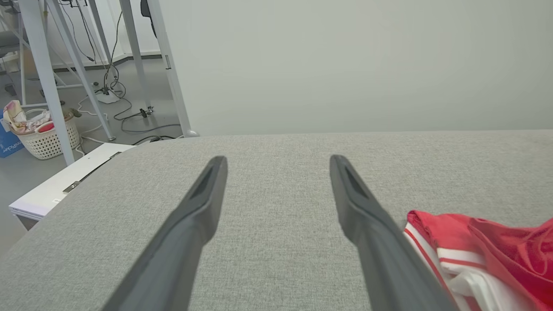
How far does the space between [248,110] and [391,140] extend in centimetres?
38.7

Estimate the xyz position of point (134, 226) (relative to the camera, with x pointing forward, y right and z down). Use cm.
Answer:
(28.4, -15.7, 7.9)

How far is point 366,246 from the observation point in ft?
0.241

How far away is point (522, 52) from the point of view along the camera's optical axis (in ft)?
1.705

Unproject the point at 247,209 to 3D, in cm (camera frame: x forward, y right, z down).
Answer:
(28.8, -3.1, 5.9)

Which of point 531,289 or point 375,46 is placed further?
point 375,46

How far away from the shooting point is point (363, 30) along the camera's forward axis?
21.17 inches

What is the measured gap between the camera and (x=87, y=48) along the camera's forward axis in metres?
2.220

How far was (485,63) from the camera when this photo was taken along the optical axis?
21.28 inches

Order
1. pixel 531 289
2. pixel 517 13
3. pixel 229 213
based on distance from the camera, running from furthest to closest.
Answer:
pixel 517 13, pixel 229 213, pixel 531 289

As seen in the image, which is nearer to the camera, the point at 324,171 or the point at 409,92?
the point at 324,171

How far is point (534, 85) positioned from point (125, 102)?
2028mm

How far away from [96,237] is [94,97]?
118.3cm

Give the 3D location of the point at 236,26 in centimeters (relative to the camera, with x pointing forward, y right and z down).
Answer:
(56.7, -8.8, -28.9)

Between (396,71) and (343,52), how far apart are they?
12.4 centimetres

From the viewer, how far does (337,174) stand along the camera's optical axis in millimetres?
96

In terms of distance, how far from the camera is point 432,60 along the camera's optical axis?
1.808ft

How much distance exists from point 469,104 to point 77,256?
0.760 m

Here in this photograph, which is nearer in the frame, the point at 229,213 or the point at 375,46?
the point at 229,213

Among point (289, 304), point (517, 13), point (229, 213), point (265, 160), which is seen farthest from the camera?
point (517, 13)

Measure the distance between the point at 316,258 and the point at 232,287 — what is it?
7.6 centimetres

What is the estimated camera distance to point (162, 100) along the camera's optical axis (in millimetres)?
1729

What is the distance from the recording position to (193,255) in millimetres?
72
